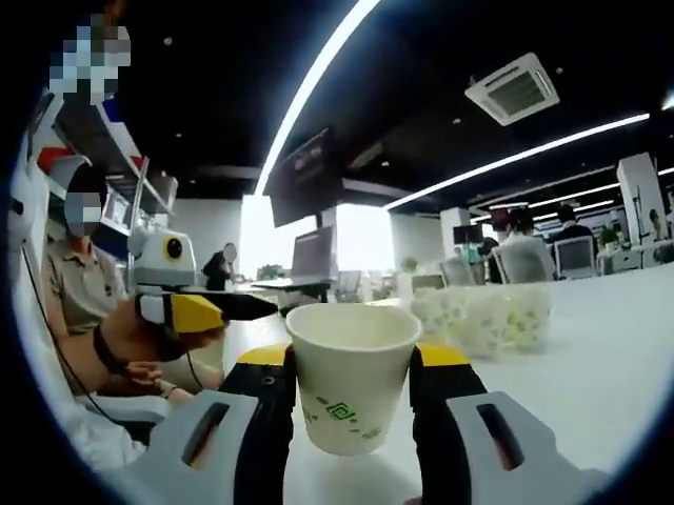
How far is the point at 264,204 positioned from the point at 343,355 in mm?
5300

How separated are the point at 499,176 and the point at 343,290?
4048mm

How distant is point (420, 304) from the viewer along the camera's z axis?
1.236 ft

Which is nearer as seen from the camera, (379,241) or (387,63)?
(387,63)

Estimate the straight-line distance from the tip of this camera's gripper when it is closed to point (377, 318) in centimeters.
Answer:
1.4

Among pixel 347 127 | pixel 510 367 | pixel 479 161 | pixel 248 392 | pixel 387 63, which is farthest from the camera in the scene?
pixel 479 161

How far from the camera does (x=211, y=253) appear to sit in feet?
13.68

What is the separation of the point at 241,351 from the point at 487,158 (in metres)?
4.46

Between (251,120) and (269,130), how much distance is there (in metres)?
0.35

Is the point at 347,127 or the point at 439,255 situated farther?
the point at 439,255

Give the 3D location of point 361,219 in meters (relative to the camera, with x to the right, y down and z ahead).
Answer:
(0.325, -0.652, 5.355)

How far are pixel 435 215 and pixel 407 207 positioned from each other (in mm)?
997

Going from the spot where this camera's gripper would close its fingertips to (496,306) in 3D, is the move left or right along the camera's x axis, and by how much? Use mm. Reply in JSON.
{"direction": "right", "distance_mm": 208}

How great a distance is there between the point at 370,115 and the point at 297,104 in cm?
104.5

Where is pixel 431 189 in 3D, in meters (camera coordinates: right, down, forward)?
(1.820, -1.241, 4.565)

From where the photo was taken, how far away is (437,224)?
5842 mm

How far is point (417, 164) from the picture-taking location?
387.8 cm

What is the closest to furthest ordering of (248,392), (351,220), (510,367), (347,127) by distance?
(248,392), (510,367), (347,127), (351,220)

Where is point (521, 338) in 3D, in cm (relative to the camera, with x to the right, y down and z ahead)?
(25.4, 13.5, 23.3)

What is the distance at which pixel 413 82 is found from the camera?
1974mm

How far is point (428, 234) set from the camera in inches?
224.21

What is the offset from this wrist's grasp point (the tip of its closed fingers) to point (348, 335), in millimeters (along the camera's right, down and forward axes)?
(-11, -1, 2)

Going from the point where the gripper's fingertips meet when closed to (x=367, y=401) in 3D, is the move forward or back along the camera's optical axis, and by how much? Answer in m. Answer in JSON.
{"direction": "back", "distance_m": 0.046}

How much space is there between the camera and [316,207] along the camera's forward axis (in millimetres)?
1023

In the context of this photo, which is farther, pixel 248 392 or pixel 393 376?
pixel 393 376

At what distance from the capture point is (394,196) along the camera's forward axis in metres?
5.14

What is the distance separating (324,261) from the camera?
1.02 meters
